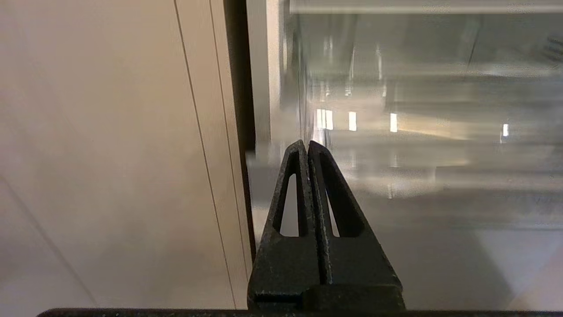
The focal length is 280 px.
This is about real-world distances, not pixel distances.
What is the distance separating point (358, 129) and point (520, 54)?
27.7 cm

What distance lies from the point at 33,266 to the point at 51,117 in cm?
57.0

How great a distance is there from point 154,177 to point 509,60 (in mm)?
691

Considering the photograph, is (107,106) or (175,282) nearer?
(107,106)

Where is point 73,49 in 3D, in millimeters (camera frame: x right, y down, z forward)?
(-339, -179, 459)

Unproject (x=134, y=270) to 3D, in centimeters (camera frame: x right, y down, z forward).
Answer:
(-42.8, 32.2, 81.8)

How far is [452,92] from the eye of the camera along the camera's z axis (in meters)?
0.477

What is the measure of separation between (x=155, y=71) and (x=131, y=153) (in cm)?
19.5

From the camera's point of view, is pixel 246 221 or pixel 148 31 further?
pixel 246 221

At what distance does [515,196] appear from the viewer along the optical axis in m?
0.502

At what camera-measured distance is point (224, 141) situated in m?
0.554

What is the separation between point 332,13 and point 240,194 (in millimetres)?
401

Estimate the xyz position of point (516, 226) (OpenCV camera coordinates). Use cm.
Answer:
(45.3, 13.1, 54.6)

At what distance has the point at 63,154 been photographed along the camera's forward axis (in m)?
0.586

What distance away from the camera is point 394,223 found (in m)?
0.542

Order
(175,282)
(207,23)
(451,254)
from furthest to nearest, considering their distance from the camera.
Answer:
(175,282)
(451,254)
(207,23)

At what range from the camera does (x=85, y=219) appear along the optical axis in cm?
69.7

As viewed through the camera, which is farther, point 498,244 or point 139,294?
point 139,294

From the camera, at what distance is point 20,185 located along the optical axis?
0.641 m

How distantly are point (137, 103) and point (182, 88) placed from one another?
9.3 cm

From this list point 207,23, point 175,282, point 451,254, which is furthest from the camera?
point 175,282

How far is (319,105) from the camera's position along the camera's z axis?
0.501m

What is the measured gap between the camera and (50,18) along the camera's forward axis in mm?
433
